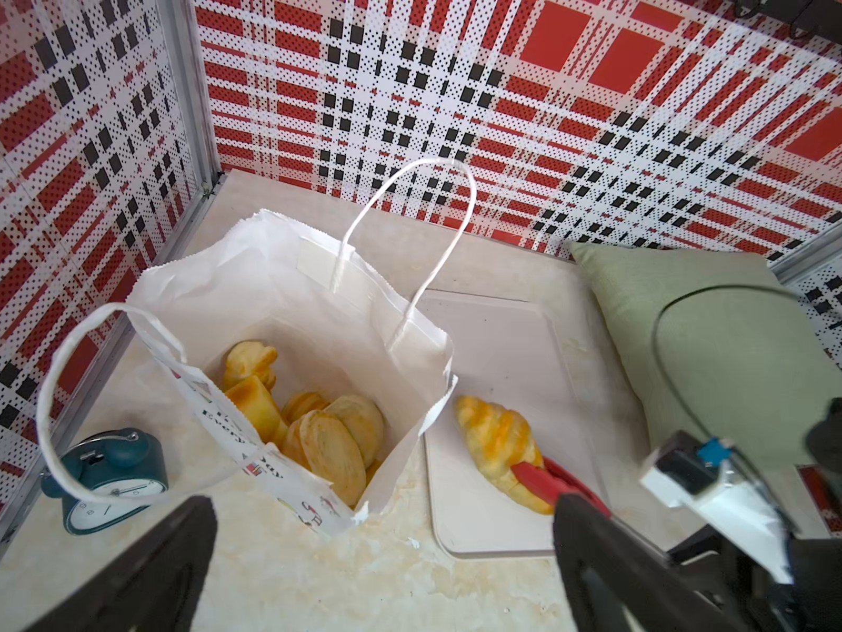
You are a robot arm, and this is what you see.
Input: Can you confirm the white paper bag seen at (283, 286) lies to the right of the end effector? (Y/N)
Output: N.
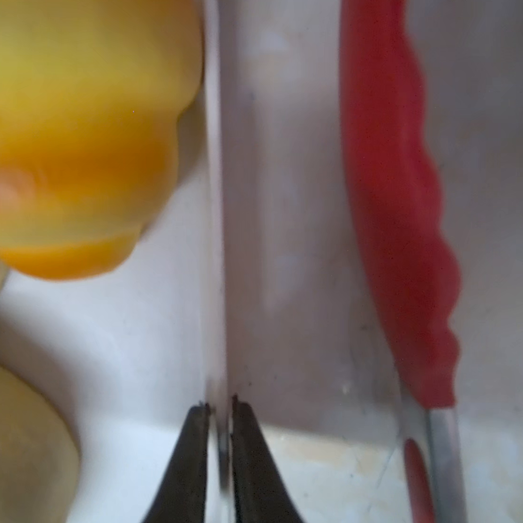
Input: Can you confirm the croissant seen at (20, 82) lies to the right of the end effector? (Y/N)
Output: N.
